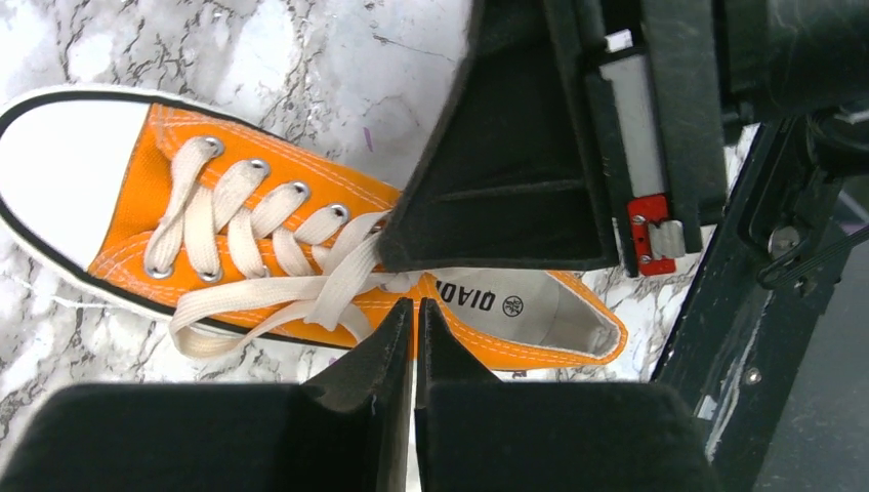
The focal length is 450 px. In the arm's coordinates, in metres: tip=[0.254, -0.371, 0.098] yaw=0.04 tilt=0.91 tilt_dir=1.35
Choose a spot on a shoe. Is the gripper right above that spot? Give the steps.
Shoe: pixel (203, 224)
Where the gripper would land: (372, 287)
Error right in the picture ≈ -0.070 m
Error up in the picture ≈ 0.028 m
Picture right, in the arm's axes = (cos(yaw), sin(yaw)) = (cos(0.04), sin(0.04)) = (0.999, 0.040)
Picture up, in the arm's axes = (-sin(yaw), cos(yaw)) = (-0.040, 0.999)
Move = error right × picture right + error up × picture up = -0.070 × (0.999, 0.040) + 0.028 × (-0.040, 0.999) = (-0.071, 0.025) m
Goal = tip + move = (0.254, -0.371) + (-0.071, 0.025) = (0.183, -0.346) m
Distance to move = √((-0.071)² + 0.025²) = 0.075 m
Lined up (within 0.02 m)? 0.075 ≥ 0.02, so no
